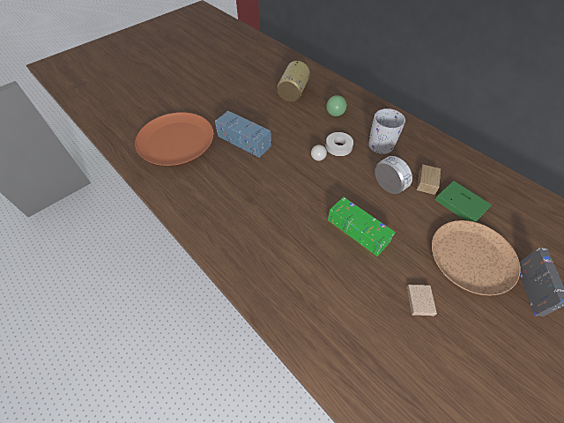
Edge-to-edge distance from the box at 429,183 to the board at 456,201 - 0.3 inches
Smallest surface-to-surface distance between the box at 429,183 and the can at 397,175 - 1.2 inches
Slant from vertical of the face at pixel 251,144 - 1 deg
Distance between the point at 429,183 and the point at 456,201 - 2.8 inches
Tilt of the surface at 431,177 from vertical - 90 deg
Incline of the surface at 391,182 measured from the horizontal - 90 deg
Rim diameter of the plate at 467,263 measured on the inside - 6.6 inches
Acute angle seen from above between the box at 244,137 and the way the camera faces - 55 deg
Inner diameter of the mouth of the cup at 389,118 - 2.8 inches
